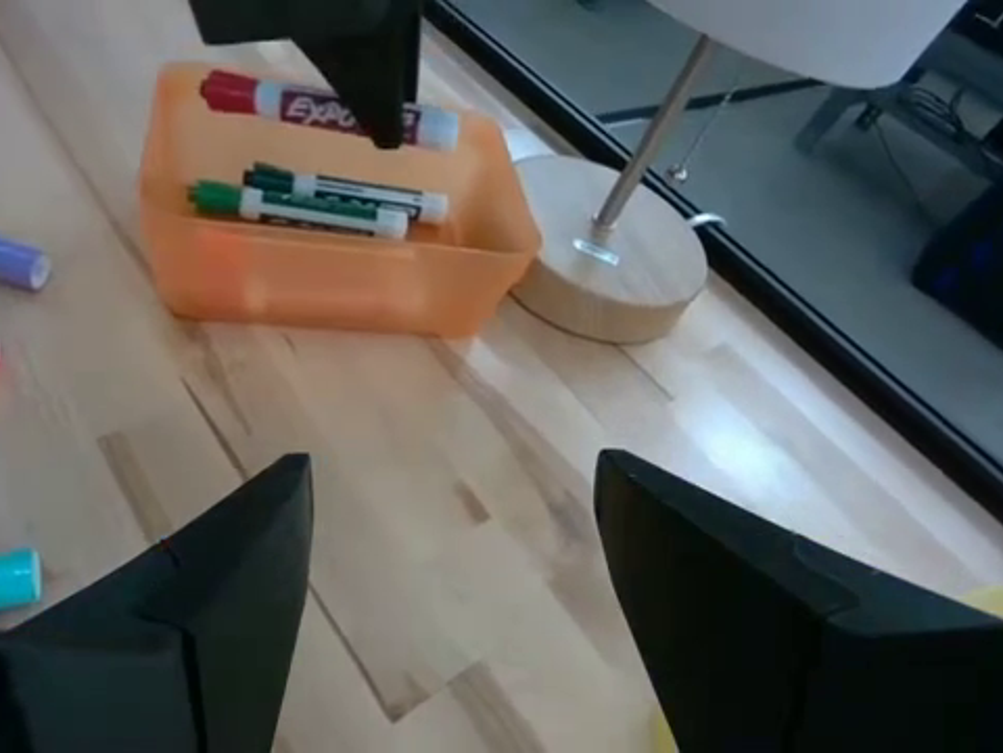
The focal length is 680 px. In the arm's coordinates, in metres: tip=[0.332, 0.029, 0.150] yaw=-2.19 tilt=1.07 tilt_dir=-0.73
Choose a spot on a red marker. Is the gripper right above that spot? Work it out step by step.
Red marker: at (314, 105)
Where the gripper would land: (344, 729)
Error right in the image ≈ -0.038 m
Error up in the image ≈ 0.221 m
Image right, in the arm's axes = (cos(yaw), sin(yaw)) = (cos(-2.19), sin(-2.19)) = (-0.580, -0.814)
Image up, in the arm's axes = (-sin(yaw), cos(yaw)) = (0.814, -0.580)
Move = error right · image right + error up · image up = -0.038 · (-0.580, -0.814) + 0.221 · (0.814, -0.580) = (0.202, -0.097) m
Goal = tip + move = (0.332, 0.029) + (0.202, -0.097) = (0.534, -0.068) m
Length of the move = √(0.202² + (-0.097)²) = 0.224 m
Lined up (within 0.02 m)? 0.224 ≥ 0.02, so no
